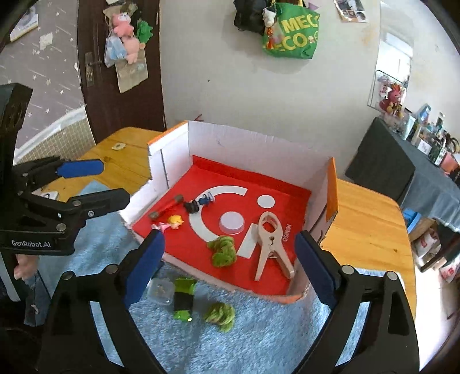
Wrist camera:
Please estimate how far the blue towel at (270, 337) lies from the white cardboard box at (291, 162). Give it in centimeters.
Around 26 centimeters

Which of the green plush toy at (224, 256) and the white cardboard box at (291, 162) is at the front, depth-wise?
The green plush toy

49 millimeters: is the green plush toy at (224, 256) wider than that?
No

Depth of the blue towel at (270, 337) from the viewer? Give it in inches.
Around 6 inches

